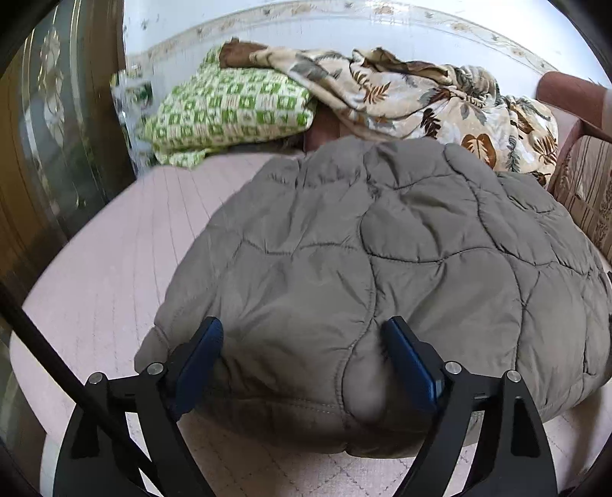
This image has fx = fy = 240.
For this image, determine the depth of the grey quilted jacket near (383, 249). Measure in centimetres. -> 13.6
Which is farther from the spot the photo was taken from, the spot at (132, 263) or the spot at (456, 127)? -> spot at (456, 127)
How far back from the lens is the pink bedcover near (107, 268) (centimetres)? -> 27.5
So how far away from us is the spot at (186, 149) in this picture (centimetres)? -> 57.5
What is the depth value of the spot at (285, 250) (centimetres)? -> 15.3
The pink bedcover near (107, 268) from the grey quilted jacket near (383, 249), distance (centimetres)? -> 38.4
How far off is the spot at (135, 133) from whoever took this picture (centimetres)? -> 67.9
